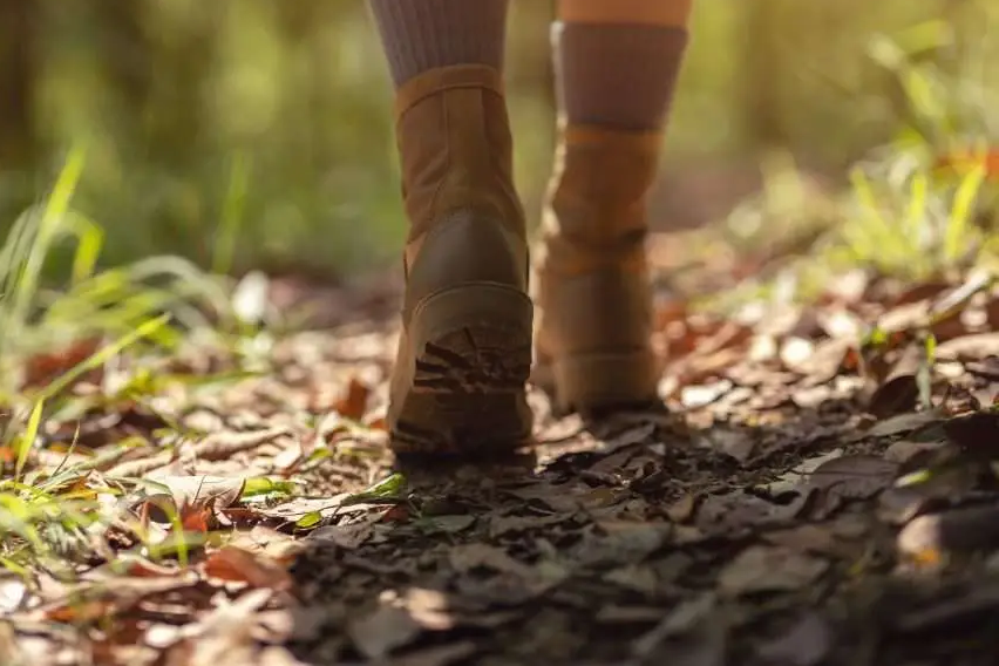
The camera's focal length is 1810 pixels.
Query: Would you mind estimating how wide the grey wool sock at x=617, y=73 is? No need to be exact.
Result: 8 cm.
Query: Tell me the distance from the viewpoint to the fallen leaf at x=769, y=571. No need to be exact.
Result: 91 cm.
